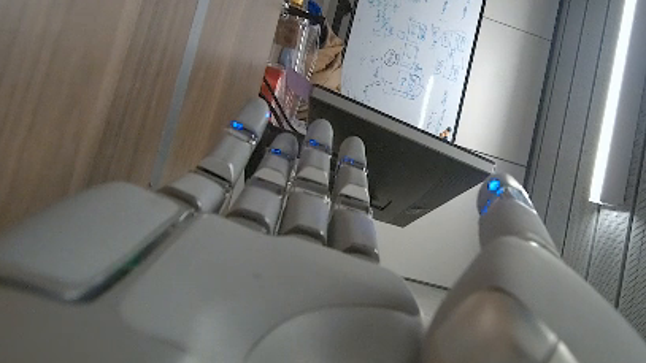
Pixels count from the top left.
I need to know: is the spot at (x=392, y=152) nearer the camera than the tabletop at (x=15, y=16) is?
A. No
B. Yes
A
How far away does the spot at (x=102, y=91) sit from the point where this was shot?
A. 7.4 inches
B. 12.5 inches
A
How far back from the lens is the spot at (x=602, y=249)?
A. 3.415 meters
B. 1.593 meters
B
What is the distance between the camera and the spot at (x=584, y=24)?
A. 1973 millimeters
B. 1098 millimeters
A
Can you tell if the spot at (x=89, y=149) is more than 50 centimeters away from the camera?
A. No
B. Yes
A
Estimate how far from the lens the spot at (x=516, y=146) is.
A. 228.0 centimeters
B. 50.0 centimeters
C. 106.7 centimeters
A
